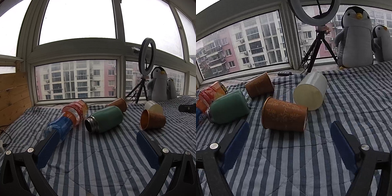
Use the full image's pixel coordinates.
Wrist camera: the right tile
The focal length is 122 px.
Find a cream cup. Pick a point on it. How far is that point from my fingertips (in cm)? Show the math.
Where the fingertips would meet: at (290, 122), depth ≈ 12.9 cm
Cream cup: at (310, 91), depth ≈ 27.0 cm
Ahead = object depth − fingertip depth = 27.0 − 12.9 = 14.1 cm
Right of the fingertips ≈ 4.7 cm
Down from the fingertips ≈ -3.1 cm
Straight-line distance = √(ahead² + right² + down²) = √(14.1² + 4.7² + (-3.1)²) = 15.2 cm
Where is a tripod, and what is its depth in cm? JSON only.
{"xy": [317, 46], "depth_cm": 45.9}
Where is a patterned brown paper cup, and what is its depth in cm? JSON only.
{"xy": [285, 116], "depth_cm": 22.5}
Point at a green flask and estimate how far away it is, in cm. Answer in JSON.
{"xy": [229, 110], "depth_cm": 29.0}
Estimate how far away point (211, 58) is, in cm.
64.9
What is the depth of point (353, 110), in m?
0.261
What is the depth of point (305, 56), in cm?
56.3
